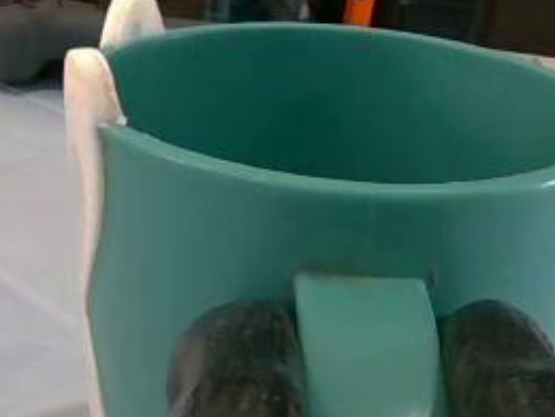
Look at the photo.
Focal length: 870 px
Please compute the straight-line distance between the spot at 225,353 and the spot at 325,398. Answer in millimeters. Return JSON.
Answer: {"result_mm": 10}
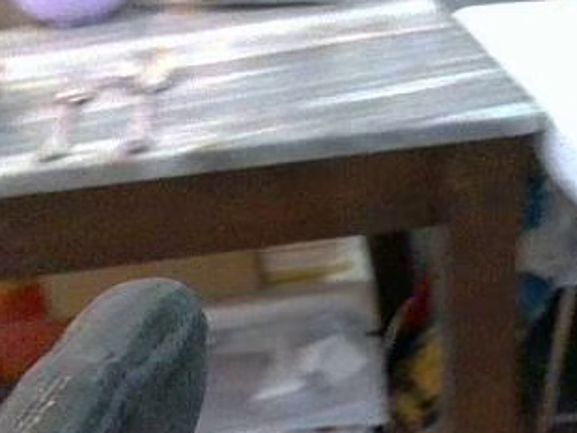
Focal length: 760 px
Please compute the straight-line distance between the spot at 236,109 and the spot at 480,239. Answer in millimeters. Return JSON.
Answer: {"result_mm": 209}
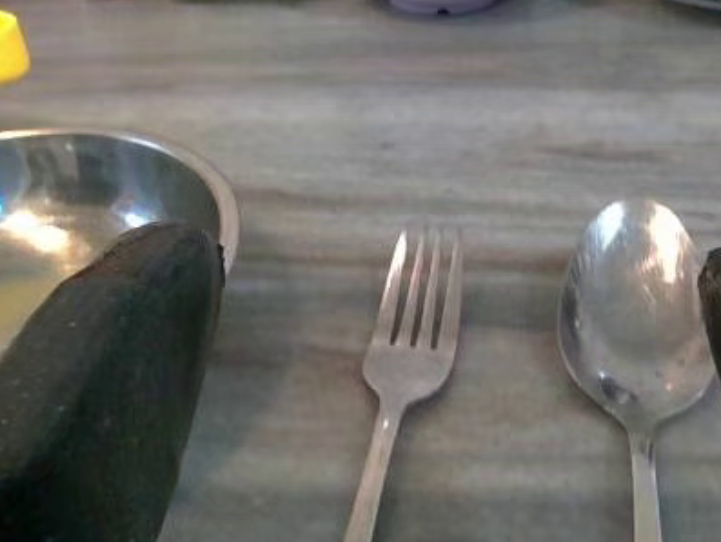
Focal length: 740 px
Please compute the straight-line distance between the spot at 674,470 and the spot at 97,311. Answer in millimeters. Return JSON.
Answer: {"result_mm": 139}
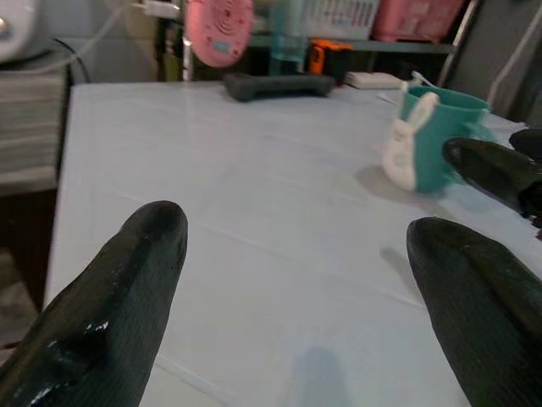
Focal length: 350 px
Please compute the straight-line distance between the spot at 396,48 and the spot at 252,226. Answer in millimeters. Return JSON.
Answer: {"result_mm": 762}
